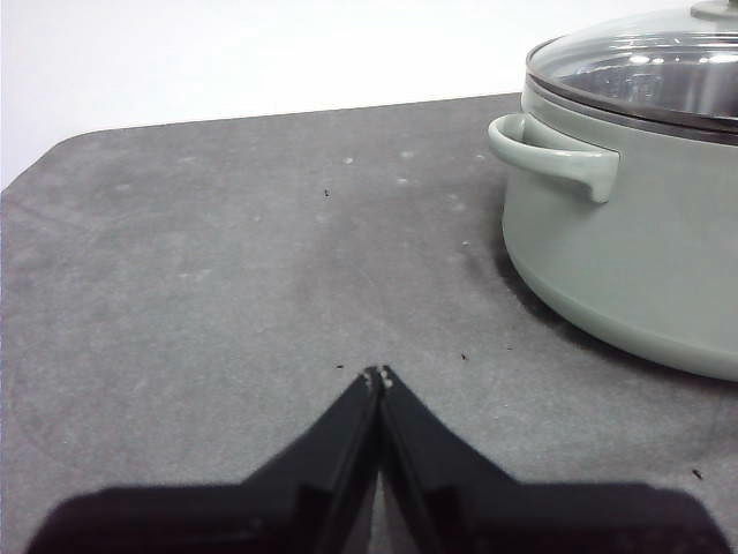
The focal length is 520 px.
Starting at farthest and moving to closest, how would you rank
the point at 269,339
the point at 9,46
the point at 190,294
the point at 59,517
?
the point at 9,46 > the point at 190,294 > the point at 269,339 > the point at 59,517

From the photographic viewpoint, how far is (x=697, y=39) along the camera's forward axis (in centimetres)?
36.7

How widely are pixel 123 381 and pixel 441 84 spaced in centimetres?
61.9

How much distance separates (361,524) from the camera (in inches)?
4.01

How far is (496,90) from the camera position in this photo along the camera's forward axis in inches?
30.88

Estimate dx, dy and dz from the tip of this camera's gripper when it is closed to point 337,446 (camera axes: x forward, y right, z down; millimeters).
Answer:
(-43, -7, 2)

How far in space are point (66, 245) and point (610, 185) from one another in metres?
0.422

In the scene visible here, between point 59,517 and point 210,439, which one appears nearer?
point 59,517

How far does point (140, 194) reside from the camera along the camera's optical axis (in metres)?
0.527

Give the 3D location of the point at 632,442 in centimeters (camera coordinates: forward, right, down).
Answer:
(25.1, 12.2, 7.9)

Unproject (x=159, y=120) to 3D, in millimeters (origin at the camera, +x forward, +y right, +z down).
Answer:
(714, -295, -213)

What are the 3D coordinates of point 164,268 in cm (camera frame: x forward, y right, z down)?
(40.6, -16.5, -0.7)

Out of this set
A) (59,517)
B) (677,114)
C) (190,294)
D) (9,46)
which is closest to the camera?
(59,517)

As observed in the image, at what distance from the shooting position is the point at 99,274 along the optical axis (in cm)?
40.4

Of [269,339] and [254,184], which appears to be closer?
[269,339]

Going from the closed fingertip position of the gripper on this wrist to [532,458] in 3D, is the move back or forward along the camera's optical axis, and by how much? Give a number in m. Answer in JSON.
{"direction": "forward", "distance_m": 0.114}

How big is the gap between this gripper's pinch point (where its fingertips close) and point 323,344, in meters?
0.193

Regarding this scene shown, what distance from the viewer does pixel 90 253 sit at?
431 mm

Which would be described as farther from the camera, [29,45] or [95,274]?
[29,45]

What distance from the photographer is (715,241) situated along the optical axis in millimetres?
223

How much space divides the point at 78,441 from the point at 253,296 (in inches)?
5.46

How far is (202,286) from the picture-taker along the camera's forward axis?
1.255 feet

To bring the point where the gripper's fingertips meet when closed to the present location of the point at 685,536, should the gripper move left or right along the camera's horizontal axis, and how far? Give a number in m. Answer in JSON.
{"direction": "right", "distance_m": 0.031}

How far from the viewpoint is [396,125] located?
26.38 inches

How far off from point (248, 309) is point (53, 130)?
1.717 ft

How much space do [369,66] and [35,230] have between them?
46.6 cm

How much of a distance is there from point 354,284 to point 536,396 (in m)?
0.151
